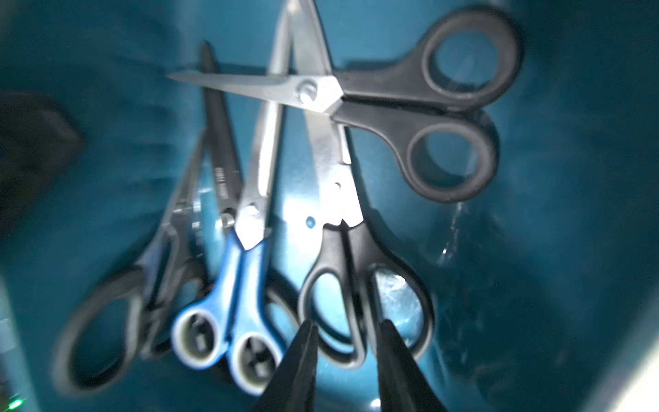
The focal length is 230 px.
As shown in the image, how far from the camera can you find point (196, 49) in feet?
0.36

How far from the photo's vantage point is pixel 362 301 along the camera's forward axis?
11.0 cm

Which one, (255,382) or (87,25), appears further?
(255,382)

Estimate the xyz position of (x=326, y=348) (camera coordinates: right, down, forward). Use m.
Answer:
(-0.003, 0.072, 0.123)

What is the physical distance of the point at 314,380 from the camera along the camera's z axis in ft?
0.27

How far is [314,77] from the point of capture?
98 millimetres

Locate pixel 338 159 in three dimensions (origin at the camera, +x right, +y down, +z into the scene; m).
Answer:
(0.002, -0.018, 0.104)

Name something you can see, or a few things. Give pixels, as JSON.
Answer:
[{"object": "box", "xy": [570, 185]}]

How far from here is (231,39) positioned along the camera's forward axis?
0.11 metres

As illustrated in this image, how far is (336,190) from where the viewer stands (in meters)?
0.11

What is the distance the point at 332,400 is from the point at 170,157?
0.16 metres

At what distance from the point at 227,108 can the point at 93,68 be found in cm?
5.1

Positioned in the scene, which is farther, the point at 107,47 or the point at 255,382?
the point at 255,382

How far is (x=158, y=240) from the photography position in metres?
0.13

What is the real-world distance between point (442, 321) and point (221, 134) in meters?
0.14

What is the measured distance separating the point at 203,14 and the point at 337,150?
89mm

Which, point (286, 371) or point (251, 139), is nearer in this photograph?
point (286, 371)

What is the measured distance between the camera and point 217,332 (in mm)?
124
